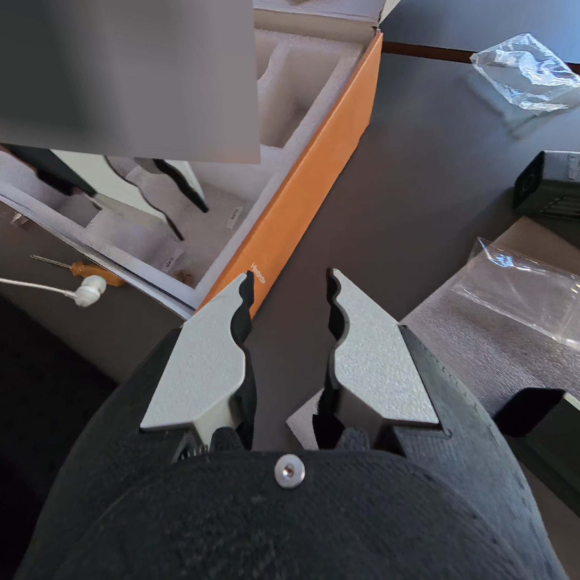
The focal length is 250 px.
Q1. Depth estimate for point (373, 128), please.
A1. 29.5 centimetres

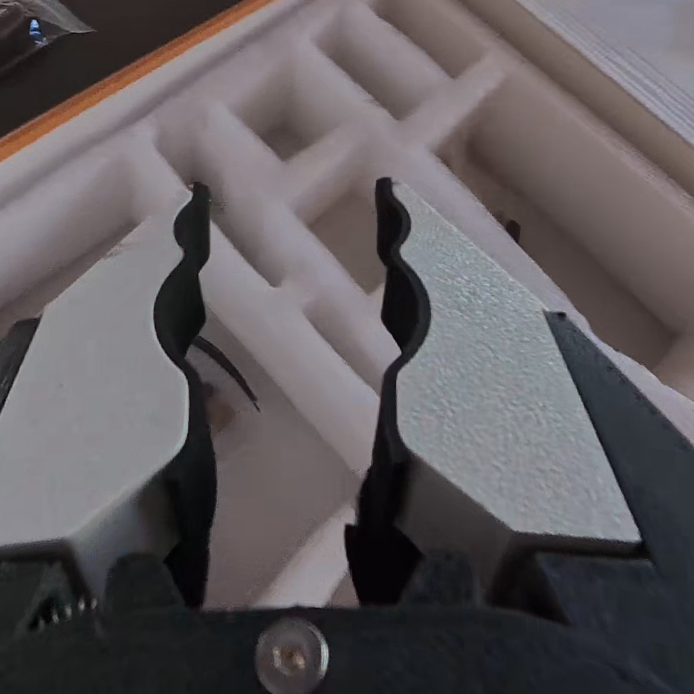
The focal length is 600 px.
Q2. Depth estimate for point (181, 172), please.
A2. 24.2 centimetres

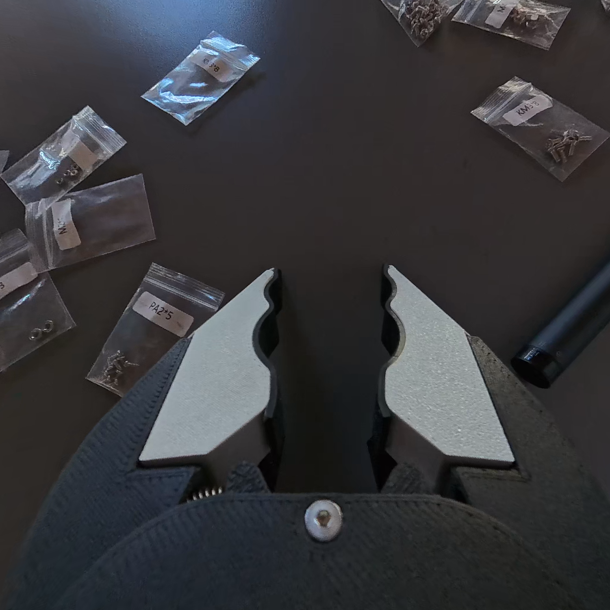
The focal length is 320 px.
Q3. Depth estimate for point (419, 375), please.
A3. 7.8 centimetres

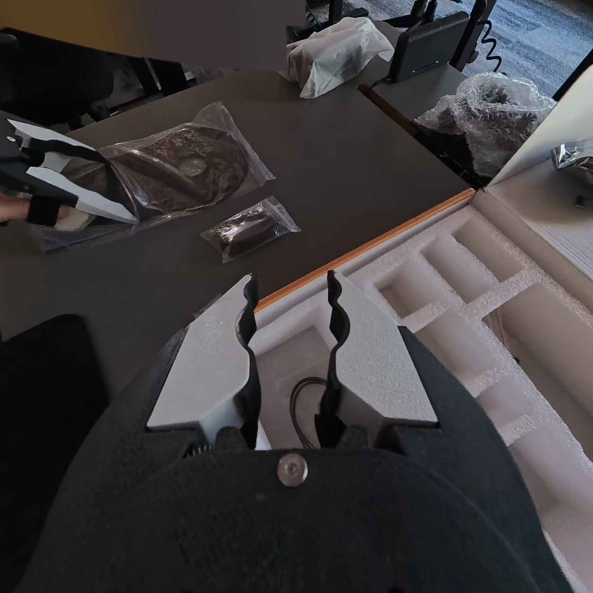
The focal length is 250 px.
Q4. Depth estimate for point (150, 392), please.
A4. 7.0 centimetres

